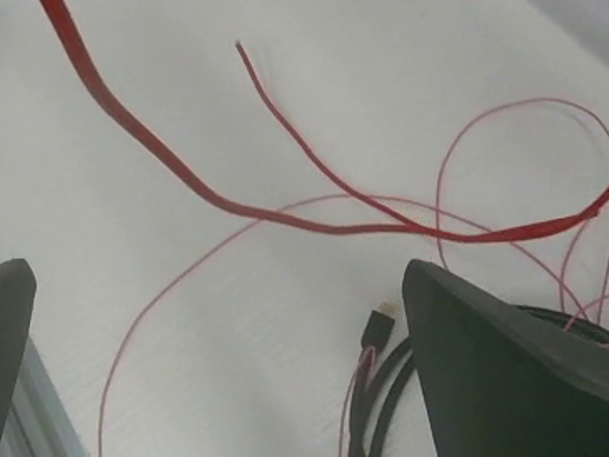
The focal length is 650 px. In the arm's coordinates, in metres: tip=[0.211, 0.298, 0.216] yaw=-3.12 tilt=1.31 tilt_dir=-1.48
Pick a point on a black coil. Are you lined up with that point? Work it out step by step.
Black coil: at (384, 424)
Where the gripper would land if it went straight down: (325, 403)
Error right in the image: about 0.028 m
Error up in the image: about -0.013 m
Image right, in the arm's axes = (cos(yaw), sin(yaw)) = (cos(-3.12), sin(-3.12)) = (-1.000, -0.022)
Image up, in the arm's axes = (-sin(yaw), cos(yaw)) = (0.022, -1.000)
Move = error right * image right + error up * image up = 0.028 * (-1.000, -0.022) + (-0.013) * (0.022, -1.000) = (-0.028, 0.012) m
New position = tip + move = (0.211, 0.298) + (-0.028, 0.012) = (0.183, 0.310) m
Distance to move = sqrt((-0.028)^2 + 0.012^2) = 0.030 m
Lined up (within 0.02 m)? 0.030 >= 0.02, so no
